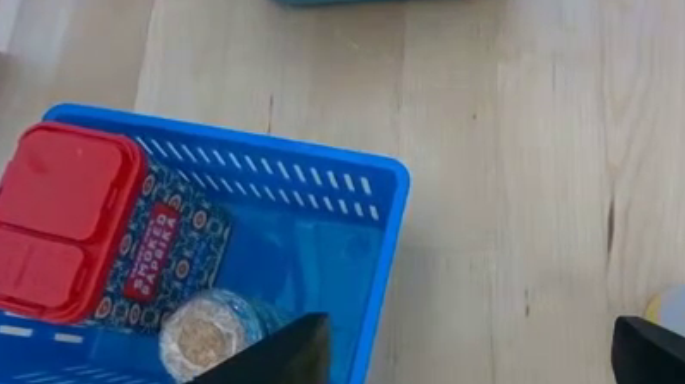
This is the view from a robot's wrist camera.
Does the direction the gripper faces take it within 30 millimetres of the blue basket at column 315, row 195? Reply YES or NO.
NO
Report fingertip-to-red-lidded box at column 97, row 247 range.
approx 137 millimetres
